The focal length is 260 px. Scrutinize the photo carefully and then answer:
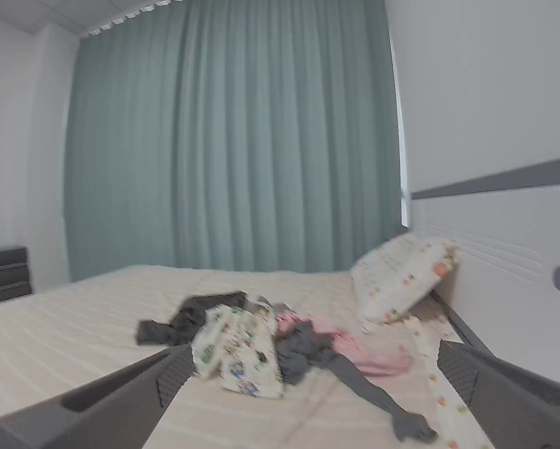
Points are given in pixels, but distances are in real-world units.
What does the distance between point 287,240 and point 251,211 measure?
1.118 ft

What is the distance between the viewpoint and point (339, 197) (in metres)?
1.81

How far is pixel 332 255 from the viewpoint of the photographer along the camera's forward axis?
6.001 feet

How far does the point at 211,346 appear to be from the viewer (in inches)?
24.57

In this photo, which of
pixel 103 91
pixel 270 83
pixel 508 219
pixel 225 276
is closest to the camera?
pixel 508 219

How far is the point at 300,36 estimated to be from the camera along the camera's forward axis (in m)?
1.77

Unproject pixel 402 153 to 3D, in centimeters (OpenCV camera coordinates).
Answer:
(82.3, -47.5, 161.5)

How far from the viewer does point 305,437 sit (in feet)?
1.27

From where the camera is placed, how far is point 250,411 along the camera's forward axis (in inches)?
18.20

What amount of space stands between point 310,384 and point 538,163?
0.66 m

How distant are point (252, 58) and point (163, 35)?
3.334 ft

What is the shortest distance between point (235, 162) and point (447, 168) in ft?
4.87

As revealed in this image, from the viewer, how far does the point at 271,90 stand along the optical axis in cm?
184.4

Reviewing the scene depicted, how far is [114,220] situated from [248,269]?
1415 millimetres

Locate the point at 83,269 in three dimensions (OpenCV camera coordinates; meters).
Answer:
(-2.121, 0.488, 2.472)

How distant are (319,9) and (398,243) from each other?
1.91m

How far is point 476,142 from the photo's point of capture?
586 mm

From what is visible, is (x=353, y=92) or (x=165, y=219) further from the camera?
(x=165, y=219)

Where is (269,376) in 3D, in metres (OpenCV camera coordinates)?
(-0.029, 0.343, 0.547)

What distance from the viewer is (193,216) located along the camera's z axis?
6.759 ft

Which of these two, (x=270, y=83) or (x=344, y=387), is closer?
(x=344, y=387)

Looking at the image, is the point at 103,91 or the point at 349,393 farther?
the point at 103,91

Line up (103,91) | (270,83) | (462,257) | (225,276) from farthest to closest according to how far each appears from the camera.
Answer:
(103,91), (270,83), (225,276), (462,257)
